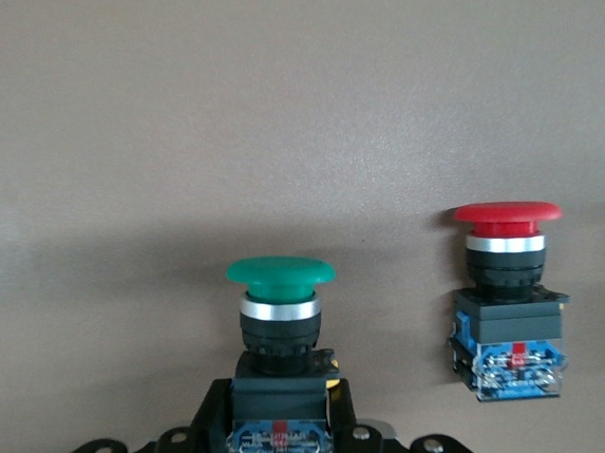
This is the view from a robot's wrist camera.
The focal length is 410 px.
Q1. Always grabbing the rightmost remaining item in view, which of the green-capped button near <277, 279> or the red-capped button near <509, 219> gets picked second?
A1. the green-capped button

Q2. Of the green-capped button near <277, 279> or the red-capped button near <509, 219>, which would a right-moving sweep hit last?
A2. the red-capped button

